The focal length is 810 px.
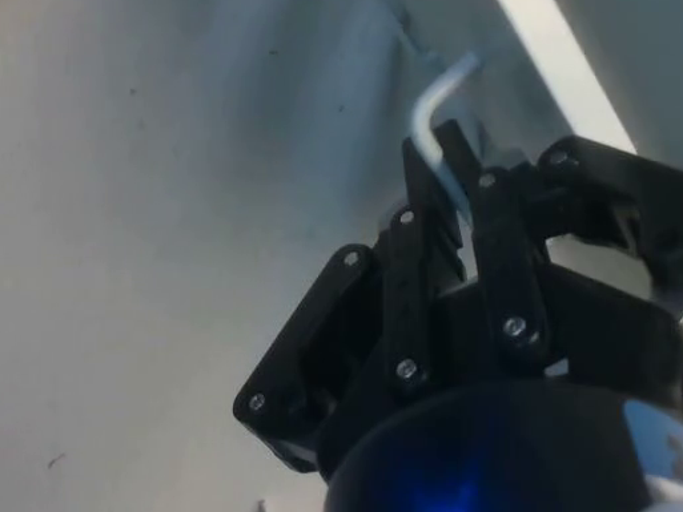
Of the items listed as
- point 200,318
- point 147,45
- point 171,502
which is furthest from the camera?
point 171,502

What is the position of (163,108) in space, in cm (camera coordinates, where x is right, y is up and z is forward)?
(-11.1, 9.2, 50.8)

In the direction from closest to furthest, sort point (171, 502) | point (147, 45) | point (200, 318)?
1. point (147, 45)
2. point (200, 318)
3. point (171, 502)

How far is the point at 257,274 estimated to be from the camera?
1.829 ft

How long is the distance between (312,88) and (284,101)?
0.020m

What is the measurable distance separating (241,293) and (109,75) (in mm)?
165

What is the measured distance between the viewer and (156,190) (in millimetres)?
525

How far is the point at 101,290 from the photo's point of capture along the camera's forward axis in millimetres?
541

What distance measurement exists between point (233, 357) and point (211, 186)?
12.6cm

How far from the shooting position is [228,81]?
50.9 centimetres

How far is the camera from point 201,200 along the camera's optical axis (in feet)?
1.747

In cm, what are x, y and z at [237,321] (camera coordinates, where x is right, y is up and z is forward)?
(-7.3, -4.6, 56.7)

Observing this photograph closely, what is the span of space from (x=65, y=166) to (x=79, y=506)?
0.836 feet

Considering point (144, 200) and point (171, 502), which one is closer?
point (144, 200)

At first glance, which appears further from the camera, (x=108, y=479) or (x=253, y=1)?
(x=108, y=479)

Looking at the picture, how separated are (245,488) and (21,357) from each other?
19.2cm

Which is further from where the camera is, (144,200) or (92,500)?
(92,500)

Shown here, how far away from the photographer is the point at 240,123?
20.45 inches

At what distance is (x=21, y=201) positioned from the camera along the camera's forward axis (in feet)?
1.677

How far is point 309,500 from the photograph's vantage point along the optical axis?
0.629 metres

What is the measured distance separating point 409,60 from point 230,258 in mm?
176

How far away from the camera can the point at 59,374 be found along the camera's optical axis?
0.556 m

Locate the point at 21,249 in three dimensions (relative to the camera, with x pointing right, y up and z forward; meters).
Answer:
(-0.204, 0.004, 0.521)
